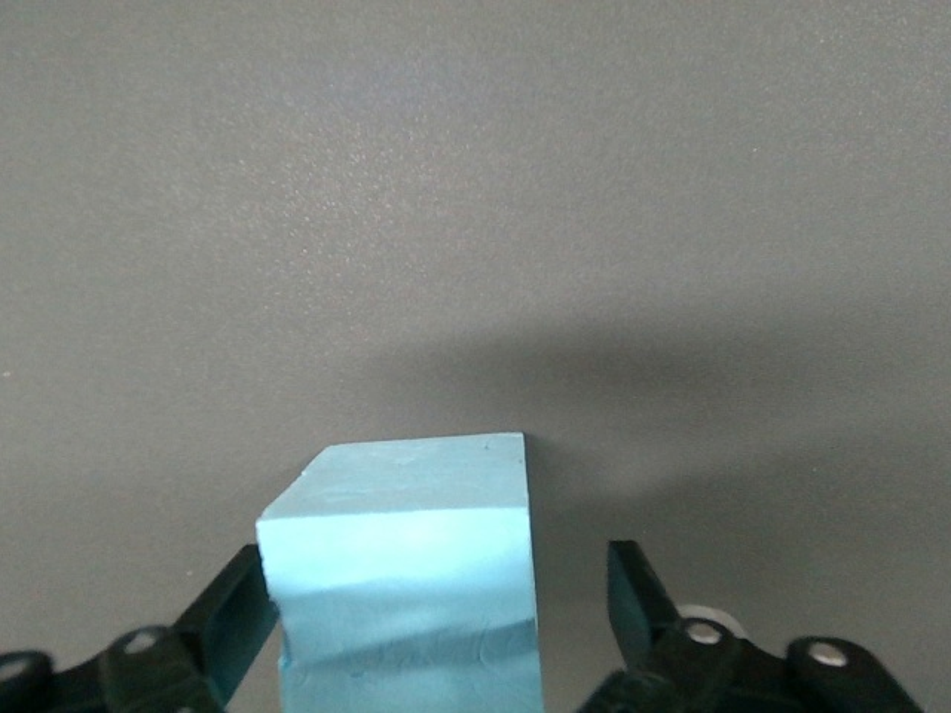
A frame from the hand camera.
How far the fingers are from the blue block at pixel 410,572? Close to 47 mm.
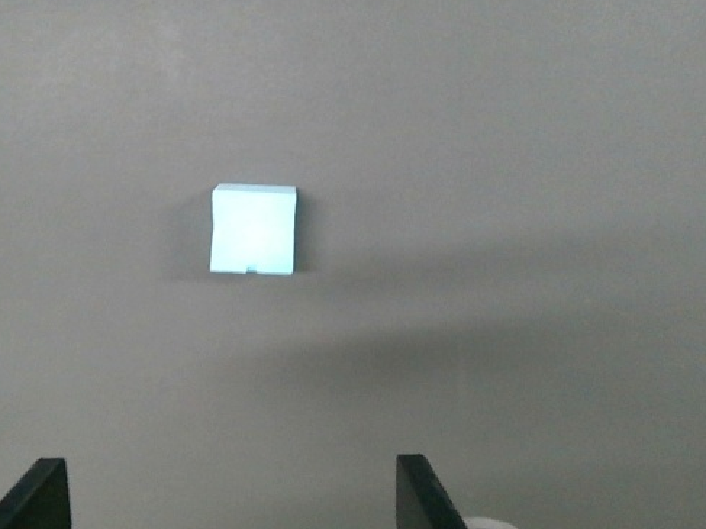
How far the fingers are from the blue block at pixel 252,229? Close to 252 mm.
